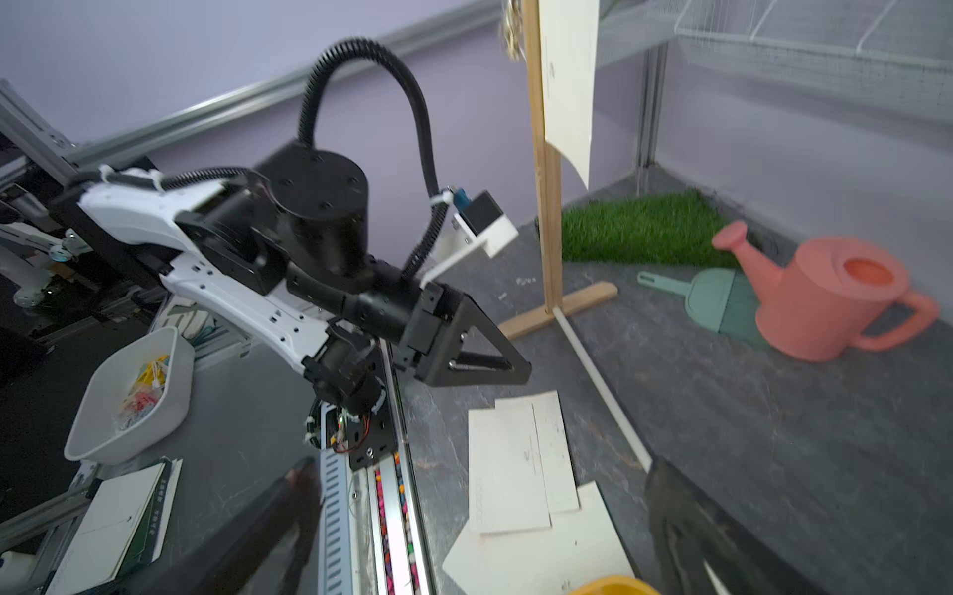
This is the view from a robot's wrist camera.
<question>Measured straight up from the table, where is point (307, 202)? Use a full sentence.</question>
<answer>Measured up from the table, point (307, 202) is at 0.375 m.</answer>
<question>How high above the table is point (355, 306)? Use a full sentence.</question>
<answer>Relative to the table, the height of point (355, 306) is 0.290 m.</answer>
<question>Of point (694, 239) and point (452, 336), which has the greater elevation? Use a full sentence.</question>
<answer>Of point (694, 239) and point (452, 336), point (452, 336) is higher.</answer>
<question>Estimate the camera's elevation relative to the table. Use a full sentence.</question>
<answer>The camera is 0.454 m above the table.</answer>
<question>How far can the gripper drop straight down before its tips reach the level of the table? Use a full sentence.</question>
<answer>The tool tip's height over the table is 0.354 m.</answer>
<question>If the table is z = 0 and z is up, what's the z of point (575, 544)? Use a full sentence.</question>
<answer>Relative to the table, the height of point (575, 544) is 0.000 m.</answer>
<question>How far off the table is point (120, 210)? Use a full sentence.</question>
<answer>Measured up from the table, point (120, 210) is at 0.370 m.</answer>
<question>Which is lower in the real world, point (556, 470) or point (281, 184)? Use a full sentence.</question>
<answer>The one that's lower is point (556, 470).</answer>
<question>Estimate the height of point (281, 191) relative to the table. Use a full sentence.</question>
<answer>Relative to the table, the height of point (281, 191) is 0.383 m.</answer>
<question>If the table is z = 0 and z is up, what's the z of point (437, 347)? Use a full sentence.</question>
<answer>Measured up from the table, point (437, 347) is at 0.270 m.</answer>
